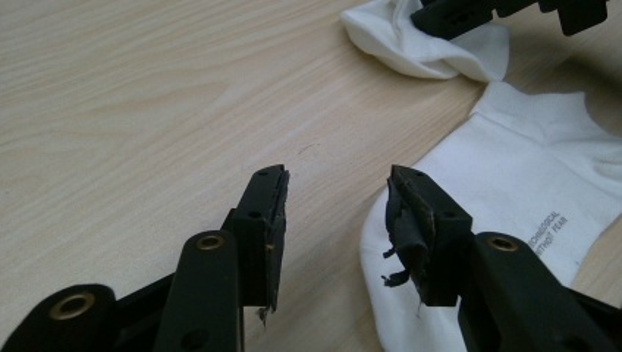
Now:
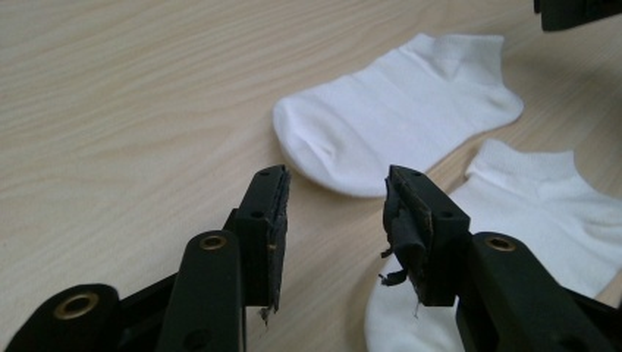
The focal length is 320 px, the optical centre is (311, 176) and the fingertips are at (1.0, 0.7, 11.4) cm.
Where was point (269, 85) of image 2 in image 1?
[265, 43]
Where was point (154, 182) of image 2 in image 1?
[151, 135]
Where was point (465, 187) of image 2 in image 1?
[468, 124]
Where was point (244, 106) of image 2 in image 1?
[240, 63]
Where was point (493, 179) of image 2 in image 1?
[498, 120]
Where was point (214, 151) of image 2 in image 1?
[211, 105]
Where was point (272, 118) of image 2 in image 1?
[268, 73]
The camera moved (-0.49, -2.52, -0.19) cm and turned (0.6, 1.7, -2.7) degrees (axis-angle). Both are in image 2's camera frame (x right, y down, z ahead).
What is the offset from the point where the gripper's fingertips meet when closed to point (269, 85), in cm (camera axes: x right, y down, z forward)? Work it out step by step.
In image 1: (265, 43)
Lens distortion: small
Corrected for the turn = (265, 43) rotated by (-0.6, -1.7, 2.7) degrees = (262, 44)
Shift in y = 44 − 85 = -41 px
Pixels from centre = 44 − 176 = -132 px
Depth = (focal length × move down − pixels from centre × move ahead) ÷ shift = (320 × (-2.52) − (-132) × (-0.19)) ÷ (-41) = (-806.4 − 25.08) ÷ (-41) = -831.48 ÷ (-41) = 20.3 cm
Right of the camera = (x − centre x) × depth ÷ focal length = (269 − 311) × 20.3 ÷ 320 = -2.7 cm
Down from the camera = (y − centre y) × depth ÷ focal length = (85 − 176) × 20.3 ÷ 320 = -5.8 cm
From the fingertips = (right, down, depth) − fingertips = (-2.7, -5.8, 20.3) − (1.0, 0.7, 11.4) = (-3.7, -6.5, 8.9) cm
If I closed now, would that point be between the fingertips? no
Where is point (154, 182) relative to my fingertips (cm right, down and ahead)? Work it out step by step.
In image 1: (151, 135)
Lens distortion: small
Corrected for the turn = (151, 135) rotated by (-0.6, -1.7, 2.7) degrees = (141, 130)
Shift in y = 130 − 182 = -52 px
Pixels from centre = 130 − 176 = -46 px
Depth = (focal length × move down − pixels from centre × move ahead) ÷ shift = (320 × (-2.52) − (-46) × (-0.19)) ÷ (-52) = (-806.4 − 8.74) ÷ (-52) = -815.14 ÷ (-52) = 15.7 cm
Right of the camera = (x − centre x) × depth ÷ focal length = (154 − 311) × 15.7 ÷ 320 = -7.7 cm
Down from the camera = (y − centre y) × depth ÷ focal length = (182 − 176) × 15.7 ÷ 320 = 0.3 cm
From the fingertips = (right, down, depth) − fingertips = (-7.7, 0.3, 15.7) − (1.0, 0.7, 11.4) = (-8.7, -0.4, 4.3) cm
If I closed now, would that point be between the fingertips? no
